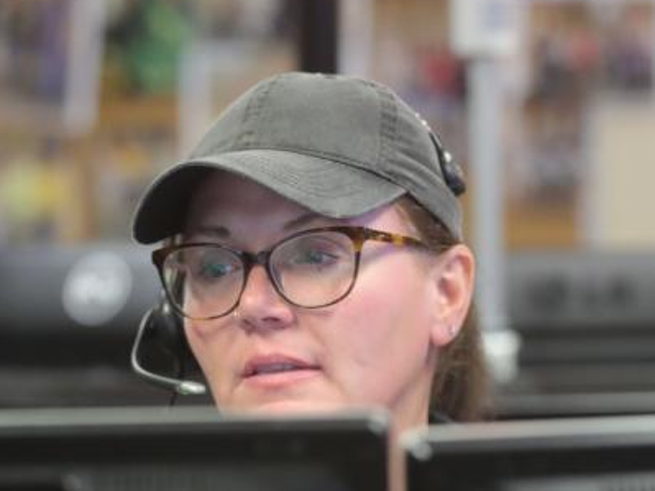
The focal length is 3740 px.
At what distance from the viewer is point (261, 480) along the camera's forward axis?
177 centimetres

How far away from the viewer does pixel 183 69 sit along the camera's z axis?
732 cm

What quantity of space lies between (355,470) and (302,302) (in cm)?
82

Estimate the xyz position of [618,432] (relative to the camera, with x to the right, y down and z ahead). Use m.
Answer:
(0.14, 0.09, 1.79)

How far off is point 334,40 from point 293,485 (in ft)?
7.00

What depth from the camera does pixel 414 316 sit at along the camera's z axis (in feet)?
8.85

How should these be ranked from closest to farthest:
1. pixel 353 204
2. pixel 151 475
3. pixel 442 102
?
pixel 151 475
pixel 353 204
pixel 442 102

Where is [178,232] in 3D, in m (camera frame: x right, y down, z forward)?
(-0.11, -0.01, 2.74)

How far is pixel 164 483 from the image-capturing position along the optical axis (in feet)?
5.83

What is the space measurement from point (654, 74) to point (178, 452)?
5440mm

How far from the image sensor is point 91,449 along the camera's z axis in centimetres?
176

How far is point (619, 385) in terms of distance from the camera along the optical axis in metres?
3.21

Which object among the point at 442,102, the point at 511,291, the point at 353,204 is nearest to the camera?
the point at 353,204

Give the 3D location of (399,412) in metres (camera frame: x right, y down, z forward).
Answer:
(0.05, 0.12, 2.72)

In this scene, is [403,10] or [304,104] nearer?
[304,104]

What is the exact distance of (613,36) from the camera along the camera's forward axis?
714 centimetres

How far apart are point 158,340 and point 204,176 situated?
18.6 inches

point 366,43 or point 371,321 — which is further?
point 366,43

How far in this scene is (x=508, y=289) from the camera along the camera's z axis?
4.11m

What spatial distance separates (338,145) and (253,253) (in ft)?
0.32

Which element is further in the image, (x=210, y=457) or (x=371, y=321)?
(x=371, y=321)

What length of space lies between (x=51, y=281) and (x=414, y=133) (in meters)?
1.56

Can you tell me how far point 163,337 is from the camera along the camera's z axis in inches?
121
